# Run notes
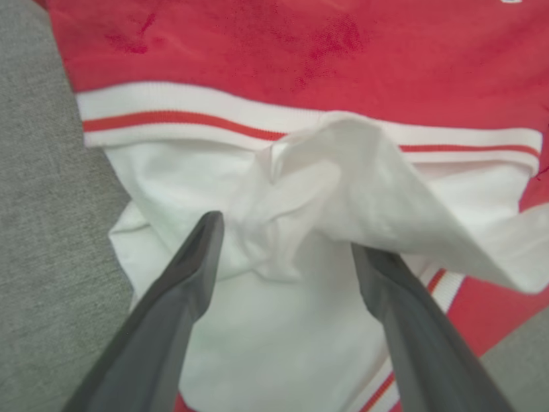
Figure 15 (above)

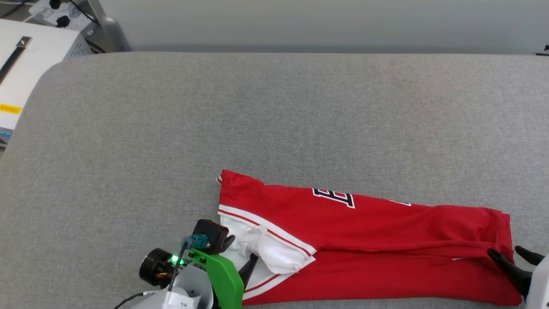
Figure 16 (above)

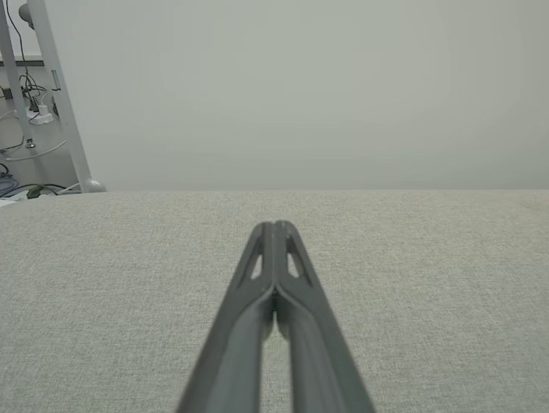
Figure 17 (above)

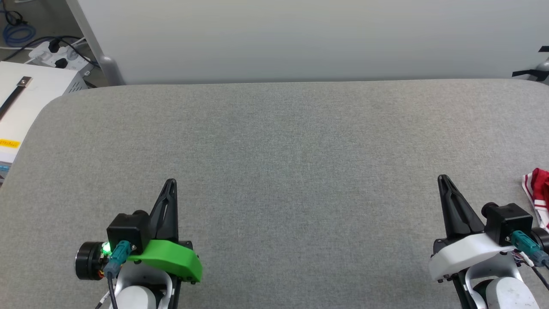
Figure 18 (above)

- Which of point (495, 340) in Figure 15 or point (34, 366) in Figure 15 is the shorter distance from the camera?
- Point (34, 366) in Figure 15.
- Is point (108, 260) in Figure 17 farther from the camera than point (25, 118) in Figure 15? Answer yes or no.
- Yes.
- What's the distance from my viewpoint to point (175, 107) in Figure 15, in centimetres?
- Approx. 10.5 cm.
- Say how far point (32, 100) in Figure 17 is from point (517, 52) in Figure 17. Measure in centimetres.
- Approx. 202.6 cm.
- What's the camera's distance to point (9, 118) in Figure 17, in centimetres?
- Approx. 172.8 cm.
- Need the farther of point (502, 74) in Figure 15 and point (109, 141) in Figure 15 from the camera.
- Point (502, 74) in Figure 15.
